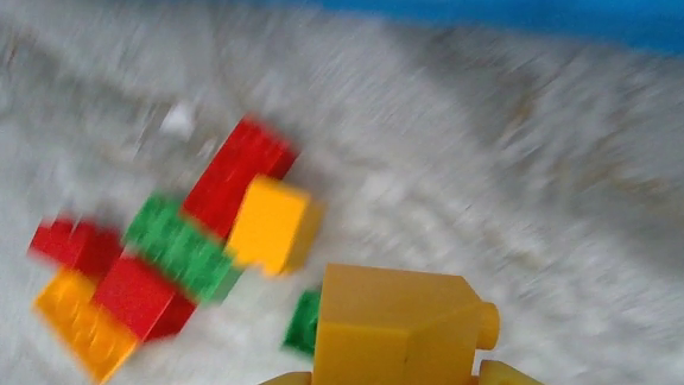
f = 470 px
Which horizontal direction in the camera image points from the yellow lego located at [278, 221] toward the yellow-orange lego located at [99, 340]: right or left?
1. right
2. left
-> 2. left
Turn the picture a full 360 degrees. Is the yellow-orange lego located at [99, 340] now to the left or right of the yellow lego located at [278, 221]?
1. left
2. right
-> 1. left
